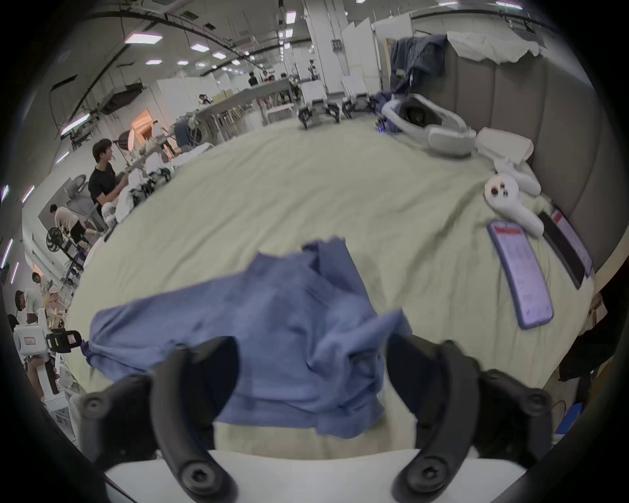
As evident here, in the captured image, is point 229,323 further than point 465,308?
Yes

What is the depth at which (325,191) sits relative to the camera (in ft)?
1.019

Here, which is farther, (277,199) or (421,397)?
(277,199)

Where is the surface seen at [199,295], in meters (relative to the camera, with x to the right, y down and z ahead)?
(-0.155, 0.058, 0.216)

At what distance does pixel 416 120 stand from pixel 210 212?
65.6 cm

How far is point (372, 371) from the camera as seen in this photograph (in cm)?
14.2

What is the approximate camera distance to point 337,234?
245 millimetres

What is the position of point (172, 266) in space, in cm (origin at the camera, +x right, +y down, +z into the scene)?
(-26.5, 2.6, 27.9)

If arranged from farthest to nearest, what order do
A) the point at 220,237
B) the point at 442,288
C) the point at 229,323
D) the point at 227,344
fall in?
1. the point at 220,237
2. the point at 229,323
3. the point at 442,288
4. the point at 227,344

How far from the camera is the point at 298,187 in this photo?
335 mm

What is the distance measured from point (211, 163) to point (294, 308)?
2.377 feet

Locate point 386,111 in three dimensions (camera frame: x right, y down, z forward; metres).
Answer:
(0.203, -0.401, 0.406)

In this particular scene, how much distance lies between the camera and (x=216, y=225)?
0.319 metres

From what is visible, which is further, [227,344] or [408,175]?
[408,175]

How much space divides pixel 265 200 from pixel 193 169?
0.611 meters

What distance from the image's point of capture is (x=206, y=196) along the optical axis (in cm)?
41.9

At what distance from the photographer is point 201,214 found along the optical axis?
36.2cm

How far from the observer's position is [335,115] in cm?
59.0

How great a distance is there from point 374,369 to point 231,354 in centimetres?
12.4

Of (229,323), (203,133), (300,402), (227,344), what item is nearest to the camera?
(227,344)

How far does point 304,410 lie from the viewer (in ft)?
0.423

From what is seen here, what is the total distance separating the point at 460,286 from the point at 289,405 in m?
0.216

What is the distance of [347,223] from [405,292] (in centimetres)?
12.3
